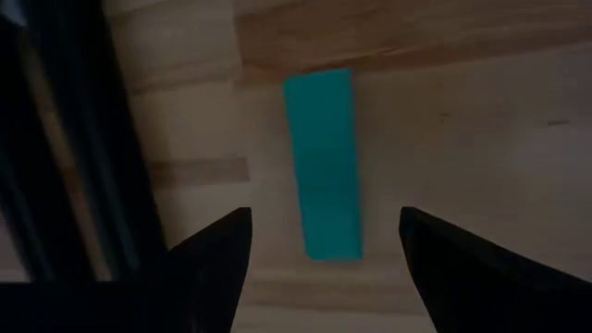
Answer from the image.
**In a straight line, how far is the black frame rail from the fingertips? Round it.**
12 centimetres

**Under 4.2 centimetres from my fingertips to the cyan block? Reply YES or NO.**
YES

